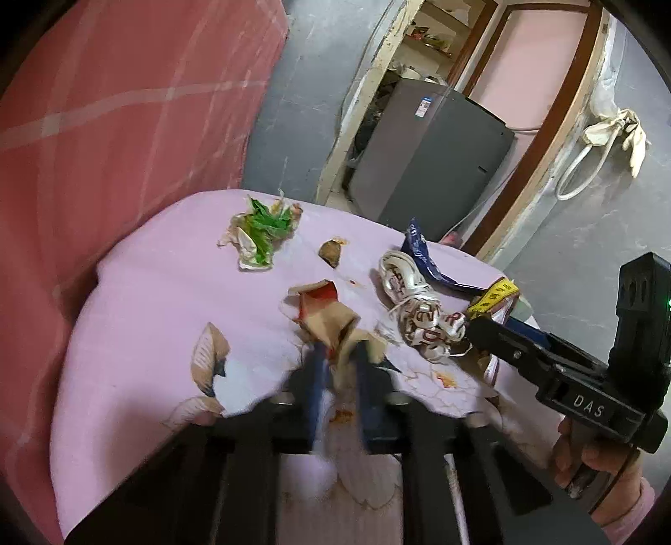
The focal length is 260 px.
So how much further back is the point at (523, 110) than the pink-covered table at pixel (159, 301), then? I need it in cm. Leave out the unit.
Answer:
74.0
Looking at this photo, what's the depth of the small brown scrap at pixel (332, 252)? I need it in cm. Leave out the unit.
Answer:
19.5
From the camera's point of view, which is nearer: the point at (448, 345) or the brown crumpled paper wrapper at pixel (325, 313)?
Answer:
brown crumpled paper wrapper at pixel (325, 313)
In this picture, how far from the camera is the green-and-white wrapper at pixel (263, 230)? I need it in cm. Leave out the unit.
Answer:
15.7
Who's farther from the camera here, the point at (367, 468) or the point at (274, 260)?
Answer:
point at (274, 260)
